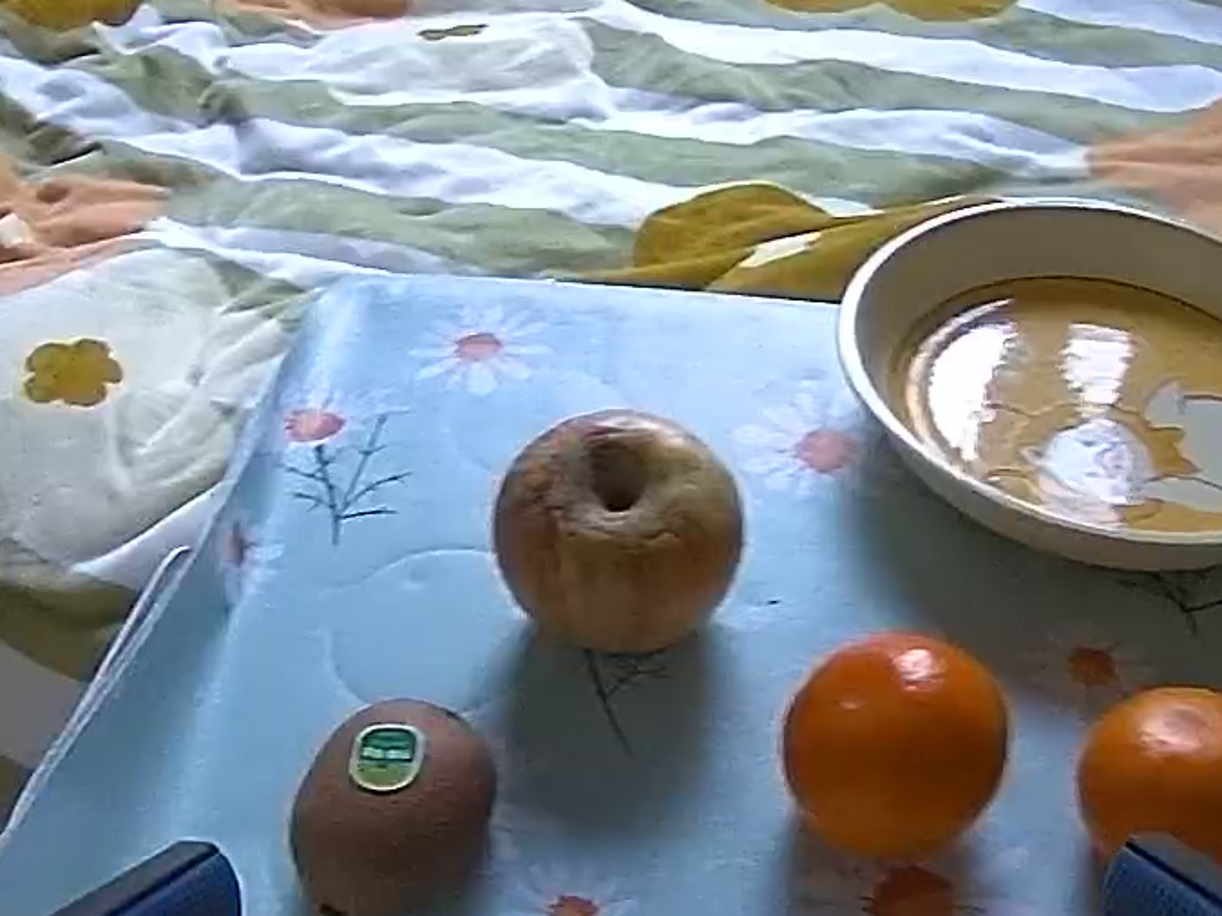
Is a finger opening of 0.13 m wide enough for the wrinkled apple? Yes
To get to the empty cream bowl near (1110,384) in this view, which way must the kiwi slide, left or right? Right
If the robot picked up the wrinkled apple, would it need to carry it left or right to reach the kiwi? Left
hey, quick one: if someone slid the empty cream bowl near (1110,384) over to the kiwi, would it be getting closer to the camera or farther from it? Closer
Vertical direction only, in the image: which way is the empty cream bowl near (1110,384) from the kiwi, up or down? Up
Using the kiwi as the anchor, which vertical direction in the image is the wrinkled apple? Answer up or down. Up
